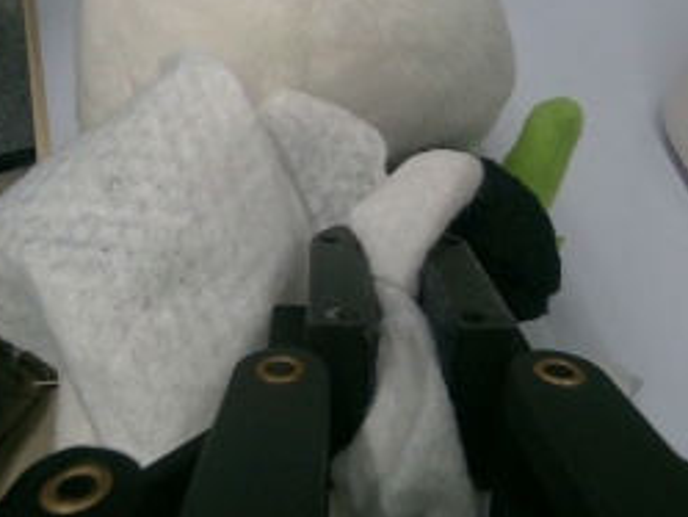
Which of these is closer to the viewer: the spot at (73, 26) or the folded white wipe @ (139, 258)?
The folded white wipe @ (139, 258)

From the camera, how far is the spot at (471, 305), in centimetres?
8.5 cm

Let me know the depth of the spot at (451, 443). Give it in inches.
3.1 in

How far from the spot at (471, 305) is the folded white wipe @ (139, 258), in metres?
0.052 m

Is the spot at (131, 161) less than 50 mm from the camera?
No

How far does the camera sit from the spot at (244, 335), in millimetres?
102 mm

